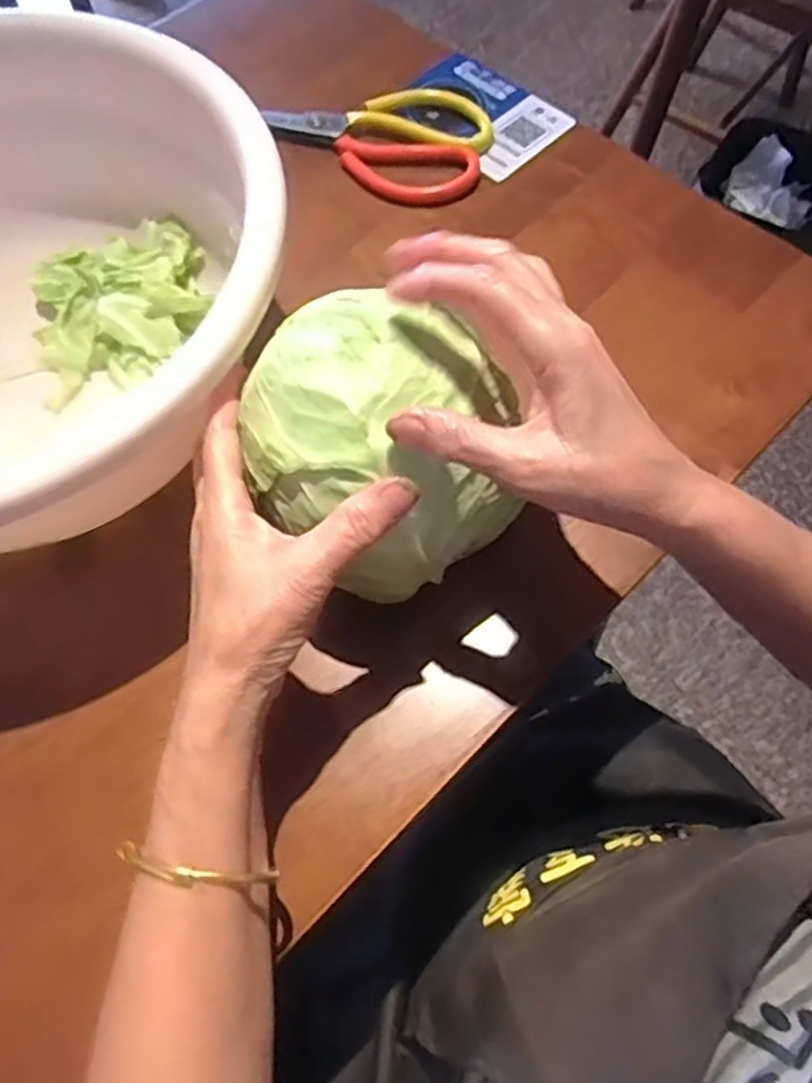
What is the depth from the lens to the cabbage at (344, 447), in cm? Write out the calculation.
Edge pixels: (380, 288), (380, 603)
Real size across the line of sight: about 14.6 cm
Apparent size = 603 - 288 = 315 px
Focal length: about 770 px
Distance from the camera = focal length * real size / apparent size = 770 * 14.6 / 315 = 35.7 cm
